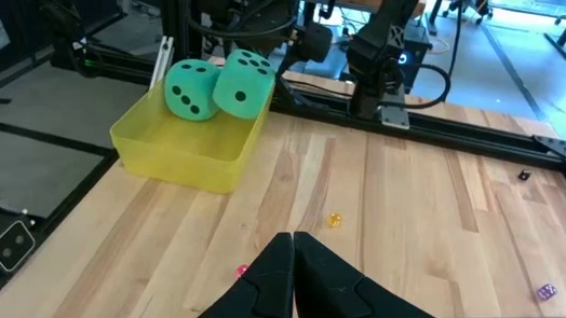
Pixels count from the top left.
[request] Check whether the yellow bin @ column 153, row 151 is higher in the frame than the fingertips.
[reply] yep
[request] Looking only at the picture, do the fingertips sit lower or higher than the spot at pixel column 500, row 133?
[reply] lower
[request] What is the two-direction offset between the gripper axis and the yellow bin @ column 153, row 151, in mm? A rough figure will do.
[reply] 162 mm to the left; 58 mm down
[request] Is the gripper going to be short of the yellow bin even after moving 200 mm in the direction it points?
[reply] yep
